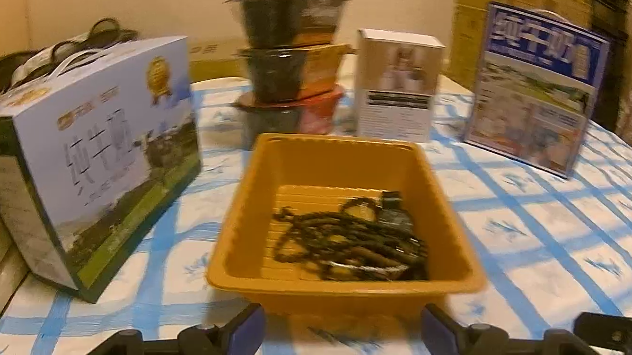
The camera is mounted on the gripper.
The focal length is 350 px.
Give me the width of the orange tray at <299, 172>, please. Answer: ~21.5 centimeters
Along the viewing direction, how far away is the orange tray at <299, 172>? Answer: ~45.7 centimeters
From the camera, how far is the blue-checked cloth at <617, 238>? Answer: ~42.0 centimeters
